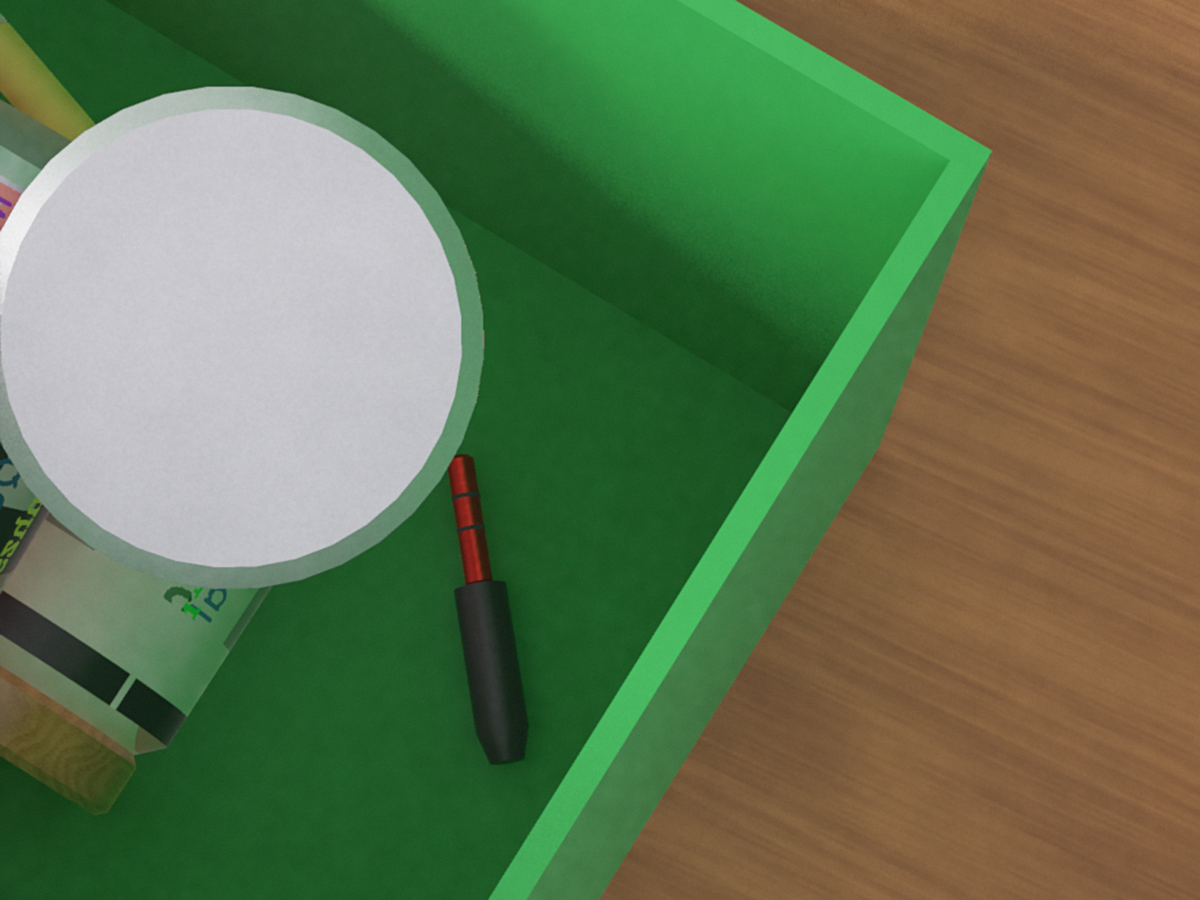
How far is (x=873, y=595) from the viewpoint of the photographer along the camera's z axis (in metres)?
0.72

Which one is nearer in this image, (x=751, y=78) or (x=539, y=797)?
(x=751, y=78)

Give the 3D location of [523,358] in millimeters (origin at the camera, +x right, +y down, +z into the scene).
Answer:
(-17, -21, 731)

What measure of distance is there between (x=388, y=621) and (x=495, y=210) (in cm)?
9.5

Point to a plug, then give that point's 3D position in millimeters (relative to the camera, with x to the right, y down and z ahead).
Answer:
[486, 629], at (-25, 39, 705)

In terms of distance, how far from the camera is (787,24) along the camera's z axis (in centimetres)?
75.0

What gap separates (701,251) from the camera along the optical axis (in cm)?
64.8

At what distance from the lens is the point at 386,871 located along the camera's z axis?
0.71 m

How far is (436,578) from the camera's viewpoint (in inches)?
28.34

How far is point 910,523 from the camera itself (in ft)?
2.38

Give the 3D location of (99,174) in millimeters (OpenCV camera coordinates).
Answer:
(-83, -46, 536)

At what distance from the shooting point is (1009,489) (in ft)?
2.38

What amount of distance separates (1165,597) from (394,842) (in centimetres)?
18.1

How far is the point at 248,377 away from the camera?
0.54 meters

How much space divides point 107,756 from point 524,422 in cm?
12.8

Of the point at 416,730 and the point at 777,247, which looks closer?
the point at 777,247

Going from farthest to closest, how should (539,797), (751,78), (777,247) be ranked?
1. (539,797)
2. (777,247)
3. (751,78)

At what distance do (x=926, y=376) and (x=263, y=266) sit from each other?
0.766 feet
